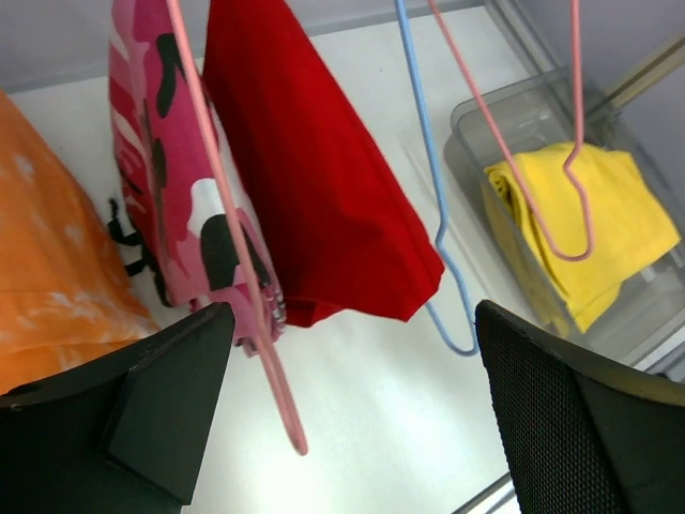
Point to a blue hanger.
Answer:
(431, 149)

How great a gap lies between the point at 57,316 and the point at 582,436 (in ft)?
0.85

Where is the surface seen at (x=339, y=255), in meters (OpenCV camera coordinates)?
(-0.006, -0.002, 0.293)

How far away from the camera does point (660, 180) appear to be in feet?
2.20

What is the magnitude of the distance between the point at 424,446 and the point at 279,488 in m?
0.19

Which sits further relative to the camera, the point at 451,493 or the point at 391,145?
the point at 391,145

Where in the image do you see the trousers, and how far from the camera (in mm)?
[610,220], 634 mm

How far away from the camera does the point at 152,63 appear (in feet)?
0.82

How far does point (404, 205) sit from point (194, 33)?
1.662ft

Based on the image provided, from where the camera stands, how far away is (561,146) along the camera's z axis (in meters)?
0.67

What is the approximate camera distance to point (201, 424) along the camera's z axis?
122 millimetres

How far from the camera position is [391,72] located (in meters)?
0.69

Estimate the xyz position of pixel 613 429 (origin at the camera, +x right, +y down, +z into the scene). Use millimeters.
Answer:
(44, 29, 69)

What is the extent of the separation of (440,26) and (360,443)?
0.69 meters

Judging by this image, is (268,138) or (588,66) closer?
(268,138)

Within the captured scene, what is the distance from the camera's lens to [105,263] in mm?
376

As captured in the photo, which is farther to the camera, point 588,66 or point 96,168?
point 588,66

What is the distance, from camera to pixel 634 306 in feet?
2.22

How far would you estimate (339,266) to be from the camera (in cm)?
29.4
